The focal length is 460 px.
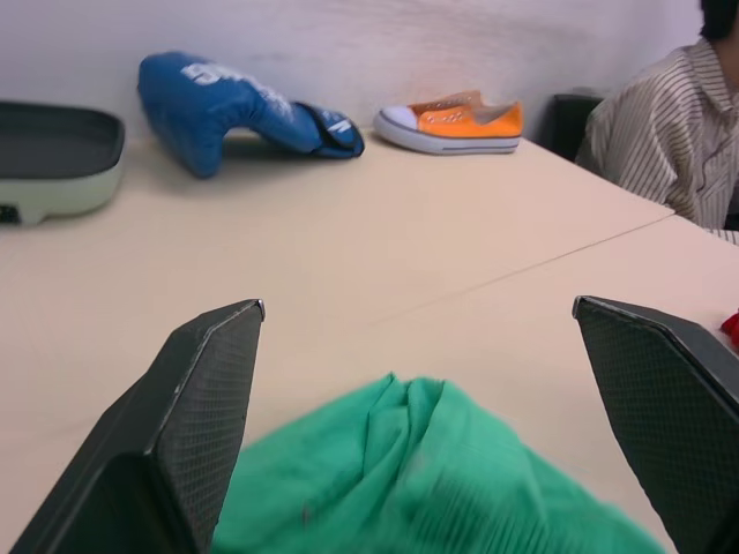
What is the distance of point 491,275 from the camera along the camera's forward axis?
17.37 inches

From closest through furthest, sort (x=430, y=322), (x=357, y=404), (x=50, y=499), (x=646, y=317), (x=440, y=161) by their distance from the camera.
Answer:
1. (x=50, y=499)
2. (x=646, y=317)
3. (x=357, y=404)
4. (x=430, y=322)
5. (x=440, y=161)

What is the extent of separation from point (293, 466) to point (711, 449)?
0.601ft

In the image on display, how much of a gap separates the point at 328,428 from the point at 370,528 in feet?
0.186

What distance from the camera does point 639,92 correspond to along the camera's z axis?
0.882 metres

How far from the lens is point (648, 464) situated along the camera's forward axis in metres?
0.076

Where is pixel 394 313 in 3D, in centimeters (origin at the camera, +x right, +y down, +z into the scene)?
(2.0, 3.0, 36.4)

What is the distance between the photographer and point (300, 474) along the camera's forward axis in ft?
0.686

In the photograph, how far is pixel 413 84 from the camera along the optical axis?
0.759m

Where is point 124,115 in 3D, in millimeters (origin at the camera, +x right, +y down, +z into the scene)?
(-289, -188, 532)

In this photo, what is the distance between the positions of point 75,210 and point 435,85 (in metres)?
0.605

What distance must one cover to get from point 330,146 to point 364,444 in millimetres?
435

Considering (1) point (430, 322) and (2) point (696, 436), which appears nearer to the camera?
(2) point (696, 436)

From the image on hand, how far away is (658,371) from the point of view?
0.240ft

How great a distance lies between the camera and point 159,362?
0.069m

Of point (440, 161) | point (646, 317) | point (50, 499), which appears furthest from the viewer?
point (440, 161)

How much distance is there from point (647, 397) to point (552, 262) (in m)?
0.436

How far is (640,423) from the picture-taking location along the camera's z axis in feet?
0.256

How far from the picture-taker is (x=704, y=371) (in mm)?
64

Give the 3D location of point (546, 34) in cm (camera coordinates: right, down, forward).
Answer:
(34.0, -46.2, 86.2)

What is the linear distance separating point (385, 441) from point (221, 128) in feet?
1.168

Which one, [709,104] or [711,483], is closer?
[711,483]

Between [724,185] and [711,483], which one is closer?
[711,483]
